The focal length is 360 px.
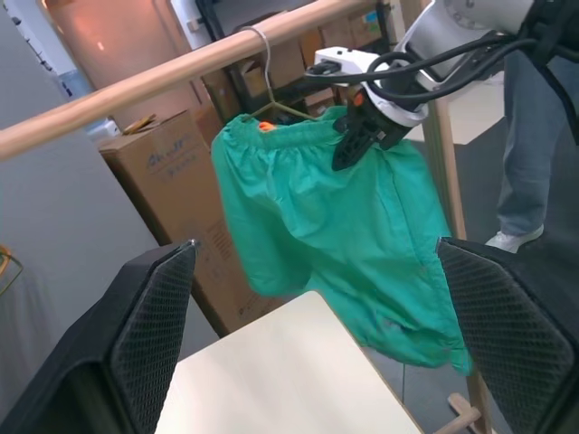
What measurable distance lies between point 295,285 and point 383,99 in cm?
34.6

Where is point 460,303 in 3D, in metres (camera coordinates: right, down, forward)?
(0.046, 0.023, 0.095)

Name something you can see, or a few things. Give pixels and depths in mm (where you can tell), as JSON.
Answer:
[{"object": "thin wire hanger", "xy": [272, 102]}, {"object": "teal-green fabric shorts", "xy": [349, 212], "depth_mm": 456}, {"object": "wooden rail", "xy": [172, 77], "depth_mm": 355}]

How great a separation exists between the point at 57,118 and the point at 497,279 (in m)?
0.378

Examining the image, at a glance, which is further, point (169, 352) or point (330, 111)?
point (330, 111)

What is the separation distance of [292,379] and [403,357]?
0.188 m

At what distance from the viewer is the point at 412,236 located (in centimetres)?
42.7

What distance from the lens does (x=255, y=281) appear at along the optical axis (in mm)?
576

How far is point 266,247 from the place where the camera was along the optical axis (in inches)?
21.45

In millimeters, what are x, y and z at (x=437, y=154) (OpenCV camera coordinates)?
(194, -85, 466)

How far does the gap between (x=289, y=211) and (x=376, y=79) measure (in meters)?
0.206

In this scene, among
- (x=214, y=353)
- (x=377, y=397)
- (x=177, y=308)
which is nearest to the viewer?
(x=177, y=308)

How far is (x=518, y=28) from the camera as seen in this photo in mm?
260

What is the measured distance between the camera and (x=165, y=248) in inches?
3.67

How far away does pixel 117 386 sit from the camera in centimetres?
6.1

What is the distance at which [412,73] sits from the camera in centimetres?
30.4

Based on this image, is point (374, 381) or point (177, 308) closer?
point (177, 308)

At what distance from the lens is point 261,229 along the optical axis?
20.89 inches
